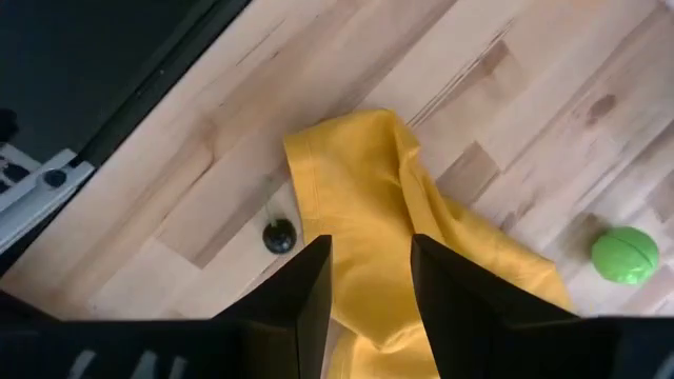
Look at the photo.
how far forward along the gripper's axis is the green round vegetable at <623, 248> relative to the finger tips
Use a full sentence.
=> Projected onto the approach axis, the distance from the fingertips to the green round vegetable at <623, 248> comes to 16.5 cm.
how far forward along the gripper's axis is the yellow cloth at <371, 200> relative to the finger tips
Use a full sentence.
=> Projected onto the approach axis, the distance from the fingertips to the yellow cloth at <371, 200> comes to 13.3 cm.
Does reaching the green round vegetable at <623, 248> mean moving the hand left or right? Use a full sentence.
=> To center on the green round vegetable at <623, 248>, the arm must translate right.
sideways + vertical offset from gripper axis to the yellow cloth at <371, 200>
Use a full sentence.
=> It's 0.9 cm to the right and 3.8 cm down in the gripper's frame.
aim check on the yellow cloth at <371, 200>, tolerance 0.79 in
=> No.
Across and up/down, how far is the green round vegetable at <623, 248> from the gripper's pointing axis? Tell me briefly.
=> It's 23.4 cm to the right and 9.7 cm down.
